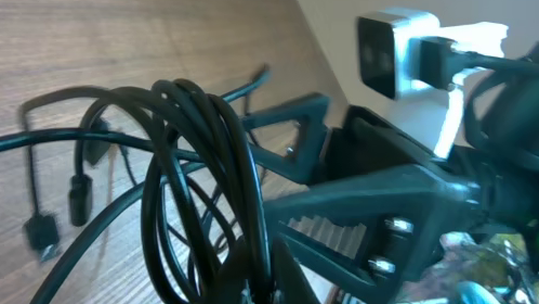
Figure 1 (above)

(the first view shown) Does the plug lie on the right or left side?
Left
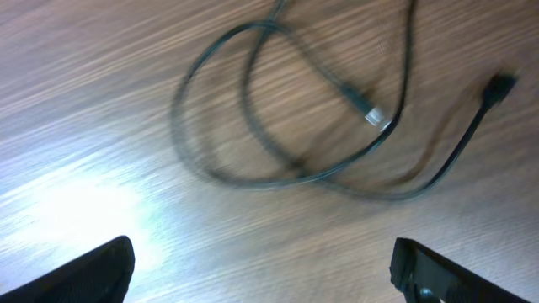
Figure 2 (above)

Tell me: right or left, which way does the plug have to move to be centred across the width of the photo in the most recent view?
Left
